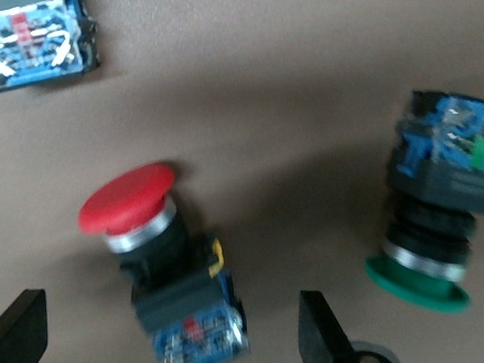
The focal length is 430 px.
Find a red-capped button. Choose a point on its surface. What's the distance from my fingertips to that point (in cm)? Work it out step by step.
Where the fingertips would meet: pixel (173, 299), depth ≈ 16.4 cm
Red-capped button: pixel (132, 199), depth ≈ 15.3 cm
Forward = object depth − fingertip depth = 15.3 − 16.4 = -1.1 cm
Right of the fingertips ≈ -1.4 cm
Down from the fingertips ≈ -4.1 cm
Straight-line distance = √(forward² + right² + down²) = √((-1.1)² + (-1.4)² + (-4.1)²) = 4.5 cm
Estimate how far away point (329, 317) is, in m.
0.13
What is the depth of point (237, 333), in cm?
16.4
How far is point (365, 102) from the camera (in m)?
0.17
